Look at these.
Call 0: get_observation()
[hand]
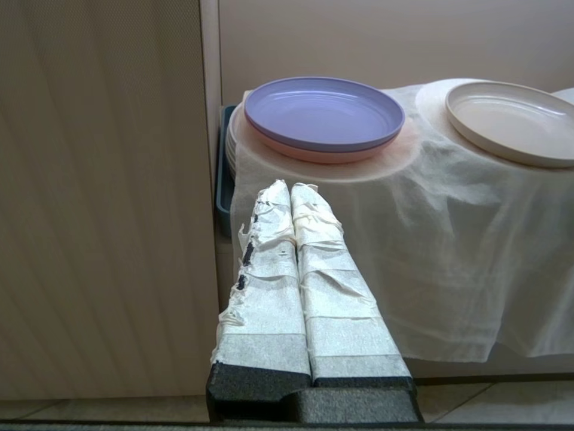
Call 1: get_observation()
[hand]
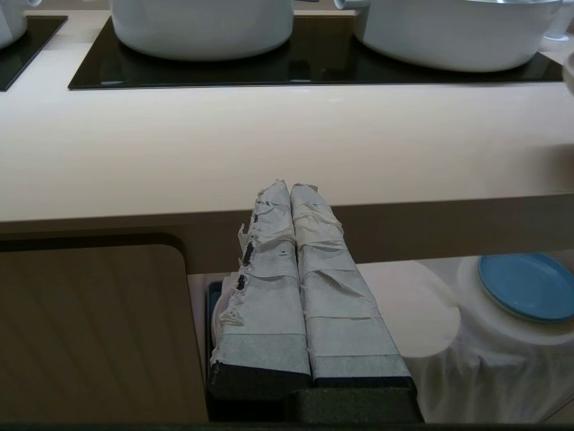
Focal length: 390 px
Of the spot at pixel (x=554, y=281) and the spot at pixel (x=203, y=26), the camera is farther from the spot at pixel (x=554, y=281).
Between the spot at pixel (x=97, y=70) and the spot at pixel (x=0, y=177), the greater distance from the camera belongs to the spot at pixel (x=97, y=70).
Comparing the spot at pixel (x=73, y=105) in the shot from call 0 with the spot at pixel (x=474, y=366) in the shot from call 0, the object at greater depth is the spot at pixel (x=474, y=366) in the shot from call 0.
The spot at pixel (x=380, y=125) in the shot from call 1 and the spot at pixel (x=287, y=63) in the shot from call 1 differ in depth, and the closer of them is the spot at pixel (x=380, y=125) in the shot from call 1.
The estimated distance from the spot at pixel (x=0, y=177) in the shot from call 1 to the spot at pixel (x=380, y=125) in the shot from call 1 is 44.3 cm.
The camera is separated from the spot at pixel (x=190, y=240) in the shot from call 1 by 38.6 cm.
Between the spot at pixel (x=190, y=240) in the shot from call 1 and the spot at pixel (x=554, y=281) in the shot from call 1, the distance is 84.1 cm.
